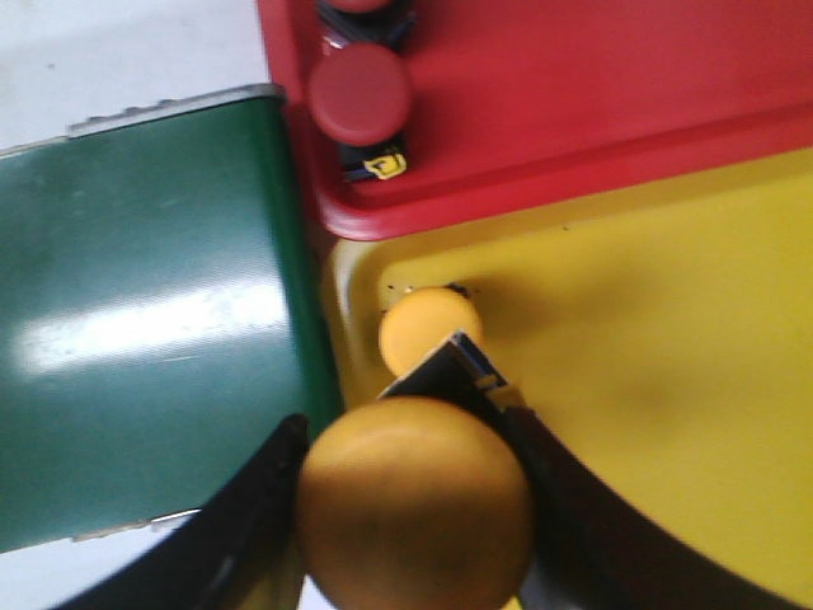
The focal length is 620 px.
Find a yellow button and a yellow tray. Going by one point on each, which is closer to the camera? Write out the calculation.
Yellow button: pixel (416, 500), depth ≈ 8.8 cm
Yellow tray: pixel (661, 383), depth ≈ 30.5 cm
Depths: 8.8 < 30.5
Closer to the camera: yellow button
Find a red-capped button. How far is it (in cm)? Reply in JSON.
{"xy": [362, 95], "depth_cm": 22.9}
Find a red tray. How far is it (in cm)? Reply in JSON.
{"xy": [572, 89], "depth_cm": 30.1}
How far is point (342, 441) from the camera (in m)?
0.092
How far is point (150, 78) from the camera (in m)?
0.306
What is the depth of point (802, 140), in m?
0.270
